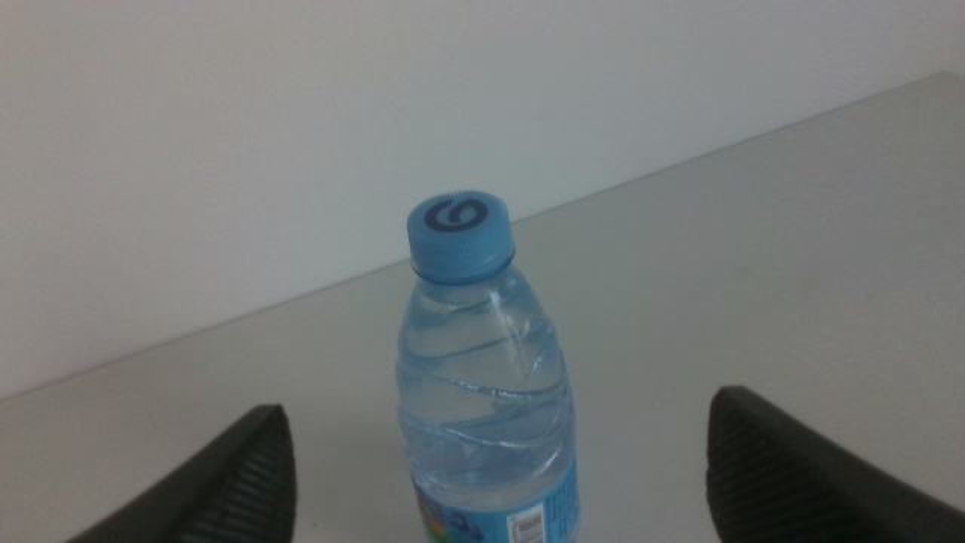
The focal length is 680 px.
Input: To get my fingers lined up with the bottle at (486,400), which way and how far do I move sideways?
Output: Left by 4 mm.
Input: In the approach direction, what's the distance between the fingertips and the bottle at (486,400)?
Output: 93 mm.
